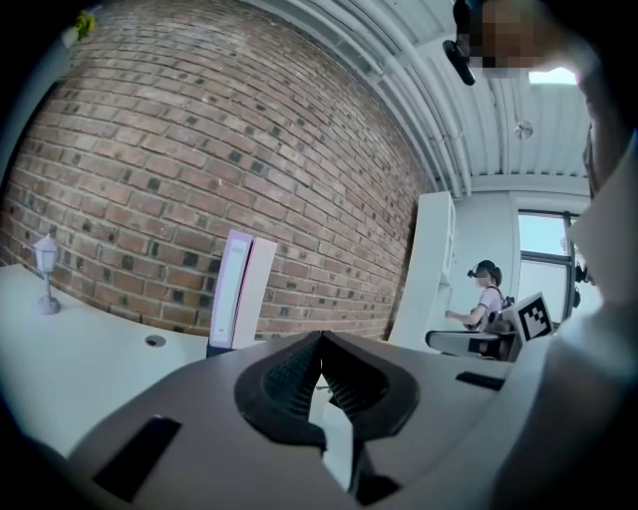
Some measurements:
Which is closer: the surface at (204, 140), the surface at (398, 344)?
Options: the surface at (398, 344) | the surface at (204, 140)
the surface at (204, 140)

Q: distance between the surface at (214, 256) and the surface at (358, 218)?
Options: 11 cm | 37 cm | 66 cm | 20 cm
66 cm

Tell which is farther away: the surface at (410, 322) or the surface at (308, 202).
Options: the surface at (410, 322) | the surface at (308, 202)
the surface at (410, 322)

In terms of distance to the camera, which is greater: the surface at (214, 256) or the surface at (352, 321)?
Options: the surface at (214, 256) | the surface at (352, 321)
the surface at (352, 321)

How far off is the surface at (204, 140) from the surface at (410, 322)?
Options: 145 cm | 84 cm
145 cm

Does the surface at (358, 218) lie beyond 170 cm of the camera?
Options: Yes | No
No

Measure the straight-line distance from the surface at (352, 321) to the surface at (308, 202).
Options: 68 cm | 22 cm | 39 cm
68 cm

